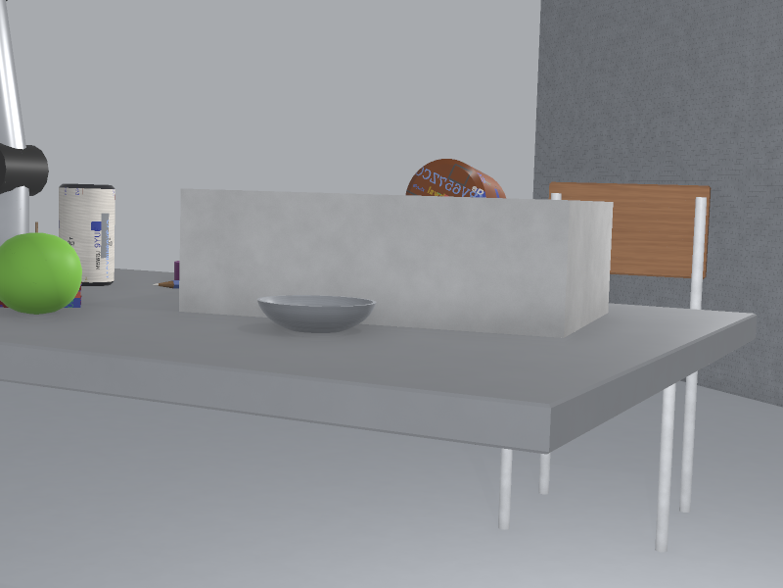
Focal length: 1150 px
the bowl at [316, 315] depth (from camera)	38 inches.
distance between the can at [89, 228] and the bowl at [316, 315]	20 inches.
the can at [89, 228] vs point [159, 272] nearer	The can at [89, 228].
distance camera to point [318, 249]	42 inches.
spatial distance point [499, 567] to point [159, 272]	48 inches.
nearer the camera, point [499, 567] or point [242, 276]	Point [242, 276].
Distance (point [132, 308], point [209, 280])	4 inches.
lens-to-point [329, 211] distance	42 inches.
